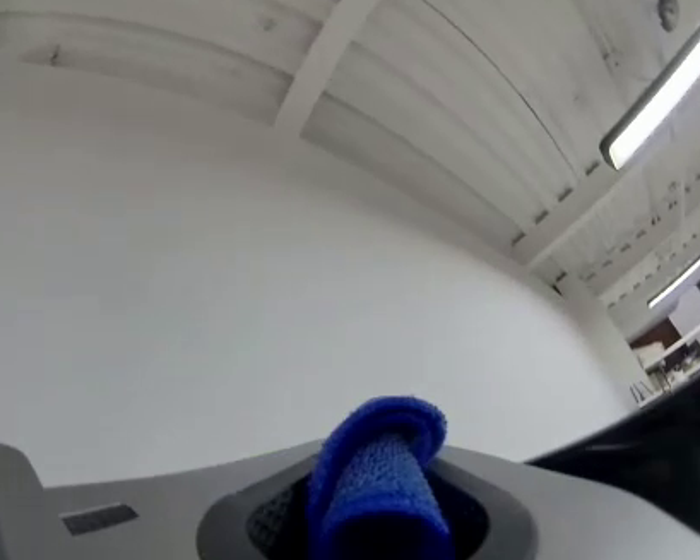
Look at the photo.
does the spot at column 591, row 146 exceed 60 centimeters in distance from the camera Yes
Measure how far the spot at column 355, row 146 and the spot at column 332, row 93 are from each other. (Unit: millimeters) 260 millimeters
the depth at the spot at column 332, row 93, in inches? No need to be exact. 38 inches
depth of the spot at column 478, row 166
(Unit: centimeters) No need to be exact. 127 centimeters
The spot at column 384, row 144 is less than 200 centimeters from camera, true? Yes
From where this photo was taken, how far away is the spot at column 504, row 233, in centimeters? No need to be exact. 167 centimeters
